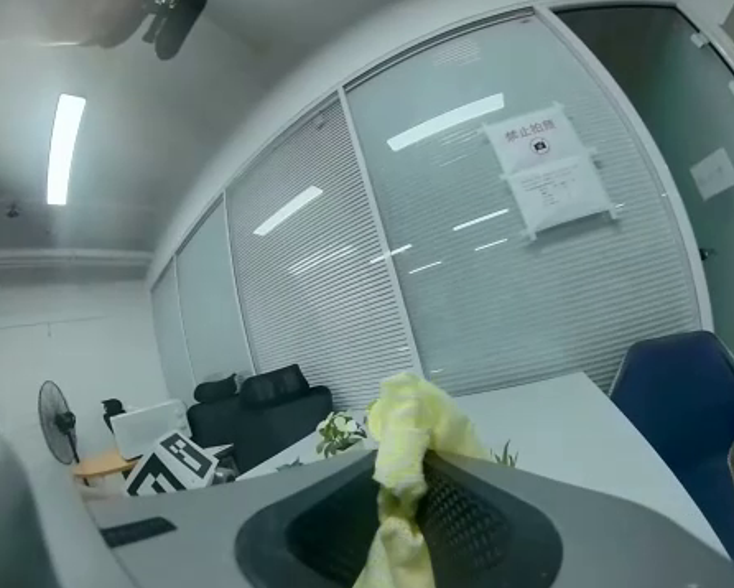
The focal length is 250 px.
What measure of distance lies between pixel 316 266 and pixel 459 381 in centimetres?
86.1

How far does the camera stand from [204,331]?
191.7 cm

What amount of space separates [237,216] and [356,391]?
143.4cm

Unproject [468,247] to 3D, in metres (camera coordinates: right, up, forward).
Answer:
(0.372, 0.179, 0.876)

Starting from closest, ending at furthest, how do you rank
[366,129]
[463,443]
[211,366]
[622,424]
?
[463,443] → [622,424] → [366,129] → [211,366]

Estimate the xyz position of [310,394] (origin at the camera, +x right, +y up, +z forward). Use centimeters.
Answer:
(-27.6, -46.6, 110.7)

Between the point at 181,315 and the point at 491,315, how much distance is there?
2663 mm

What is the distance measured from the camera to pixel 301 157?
136.7cm

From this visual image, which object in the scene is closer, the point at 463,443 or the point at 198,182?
the point at 463,443

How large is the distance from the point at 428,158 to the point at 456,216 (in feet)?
0.952

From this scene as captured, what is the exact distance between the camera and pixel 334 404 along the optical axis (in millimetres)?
1173

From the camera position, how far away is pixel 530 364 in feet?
2.401

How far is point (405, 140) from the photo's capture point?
3.366ft

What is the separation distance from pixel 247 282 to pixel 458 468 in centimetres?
170.6

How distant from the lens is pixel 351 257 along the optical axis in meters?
1.144

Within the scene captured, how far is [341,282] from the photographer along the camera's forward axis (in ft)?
3.831

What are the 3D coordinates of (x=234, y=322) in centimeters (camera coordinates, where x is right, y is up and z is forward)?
(-92.6, -17.7, 165.4)

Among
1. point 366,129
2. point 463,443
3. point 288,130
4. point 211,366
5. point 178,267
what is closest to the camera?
point 463,443

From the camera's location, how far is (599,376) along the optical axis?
0.596m

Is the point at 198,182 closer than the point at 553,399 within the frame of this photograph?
No

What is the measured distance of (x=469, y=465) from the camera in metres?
0.074

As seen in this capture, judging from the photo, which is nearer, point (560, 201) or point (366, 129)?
point (560, 201)

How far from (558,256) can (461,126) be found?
65.2 centimetres
